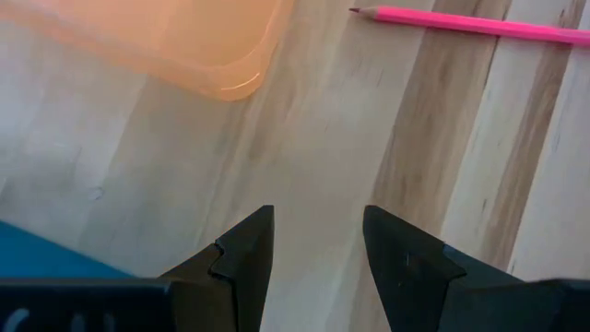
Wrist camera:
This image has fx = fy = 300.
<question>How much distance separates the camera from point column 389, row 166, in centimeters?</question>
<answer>Seen from the camera, point column 389, row 166 lies at a depth of 16.5 centimeters.</answer>
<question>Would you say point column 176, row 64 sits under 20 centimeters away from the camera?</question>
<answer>yes</answer>
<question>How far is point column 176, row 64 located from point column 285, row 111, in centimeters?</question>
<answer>The distance of point column 176, row 64 from point column 285, row 111 is about 6.3 centimeters.</answer>
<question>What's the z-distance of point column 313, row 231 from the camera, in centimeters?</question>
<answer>The distance from the camera to point column 313, row 231 is 16.1 centimeters.</answer>
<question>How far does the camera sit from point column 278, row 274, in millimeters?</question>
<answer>Seen from the camera, point column 278, row 274 lies at a depth of 158 millimeters.</answer>
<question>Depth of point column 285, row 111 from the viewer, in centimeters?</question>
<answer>Point column 285, row 111 appears at a camera distance of 16.3 centimeters.</answer>
